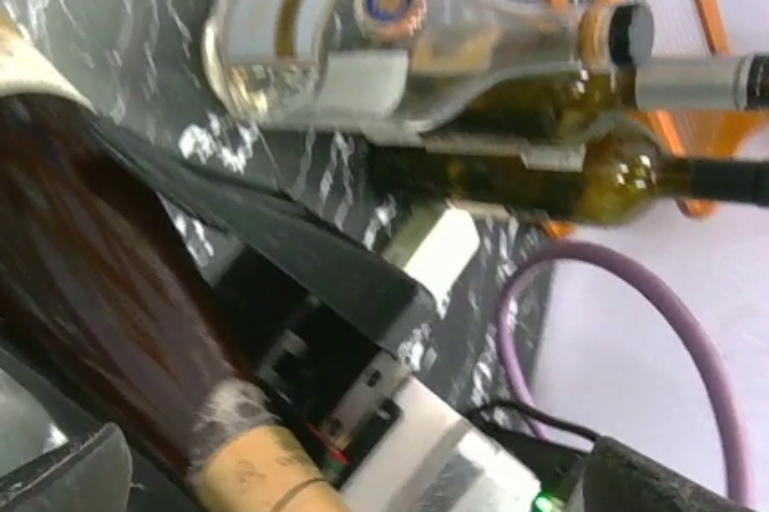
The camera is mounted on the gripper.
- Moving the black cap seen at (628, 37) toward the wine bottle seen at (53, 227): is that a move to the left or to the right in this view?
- Left
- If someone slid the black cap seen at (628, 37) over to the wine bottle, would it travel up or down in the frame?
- Down
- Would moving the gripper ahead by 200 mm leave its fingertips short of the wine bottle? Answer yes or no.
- No
